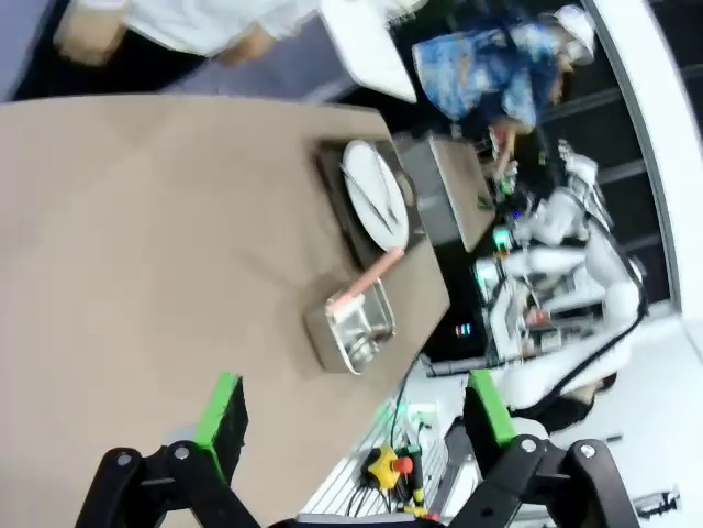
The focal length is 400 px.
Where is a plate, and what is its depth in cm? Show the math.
Location: (365, 165)
Edges: (350, 143), (399, 246)
Apparent size = √((399 - 350)² + (246 - 143)²) = 114 px
Actual size ≈ 25.6 cm
Distance from the camera = focal length · actual size / apparent size = 400 · 25.6 / 114 = 89.8 cm
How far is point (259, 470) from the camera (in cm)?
44.3
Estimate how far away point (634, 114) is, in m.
3.204
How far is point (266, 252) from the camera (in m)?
0.563
